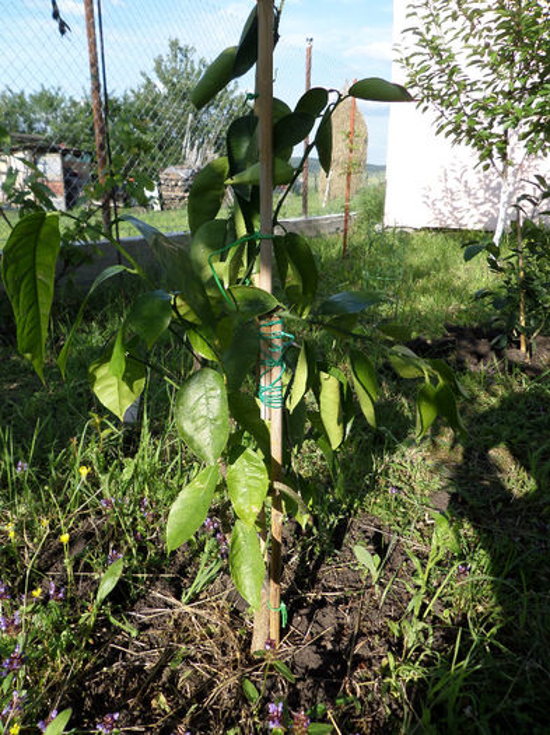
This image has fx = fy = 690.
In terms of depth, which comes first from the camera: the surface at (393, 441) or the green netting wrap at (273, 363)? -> The green netting wrap at (273, 363).
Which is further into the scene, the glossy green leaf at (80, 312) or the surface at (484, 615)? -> The surface at (484, 615).
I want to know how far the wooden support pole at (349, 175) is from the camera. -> 364.0 centimetres.
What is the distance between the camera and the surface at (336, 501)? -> 127.6 centimetres.
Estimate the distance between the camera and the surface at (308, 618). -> 102.8 centimetres.
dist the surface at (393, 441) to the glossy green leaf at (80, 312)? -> 98.4 centimetres.
